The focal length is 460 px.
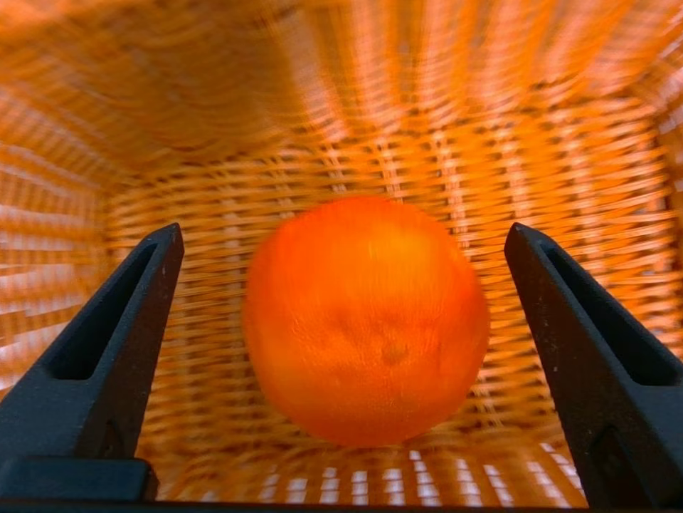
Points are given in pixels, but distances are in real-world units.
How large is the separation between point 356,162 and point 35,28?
0.391ft

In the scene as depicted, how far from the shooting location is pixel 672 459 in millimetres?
71

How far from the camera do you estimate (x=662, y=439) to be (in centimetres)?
7.4

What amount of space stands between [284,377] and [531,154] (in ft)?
0.434

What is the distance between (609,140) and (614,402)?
13.8 cm

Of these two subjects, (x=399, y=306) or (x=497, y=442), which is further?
(x=497, y=442)

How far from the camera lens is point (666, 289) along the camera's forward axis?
183 mm

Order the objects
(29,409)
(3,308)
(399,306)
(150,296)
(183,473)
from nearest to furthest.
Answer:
1. (29,409)
2. (150,296)
3. (399,306)
4. (3,308)
5. (183,473)

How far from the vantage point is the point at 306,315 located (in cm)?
12.7

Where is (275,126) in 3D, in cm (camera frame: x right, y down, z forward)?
(-2.7, -5.3, 18.7)

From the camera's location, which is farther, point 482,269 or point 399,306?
point 482,269

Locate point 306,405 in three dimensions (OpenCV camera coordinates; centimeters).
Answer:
(-1.0, 4.3, 13.1)

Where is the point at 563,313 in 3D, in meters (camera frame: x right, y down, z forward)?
(0.048, 0.013, 0.106)

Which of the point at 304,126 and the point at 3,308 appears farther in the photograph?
the point at 304,126

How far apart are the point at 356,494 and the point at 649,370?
0.107m

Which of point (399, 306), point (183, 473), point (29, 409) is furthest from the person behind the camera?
point (183, 473)

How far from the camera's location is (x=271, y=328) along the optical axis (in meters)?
0.132

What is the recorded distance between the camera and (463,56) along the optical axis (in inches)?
6.48

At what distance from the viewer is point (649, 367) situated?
9.2 cm

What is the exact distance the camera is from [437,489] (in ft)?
0.528

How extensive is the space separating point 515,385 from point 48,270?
18.6 centimetres

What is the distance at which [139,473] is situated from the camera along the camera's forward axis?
0.062 metres

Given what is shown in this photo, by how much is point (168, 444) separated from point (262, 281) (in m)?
0.100
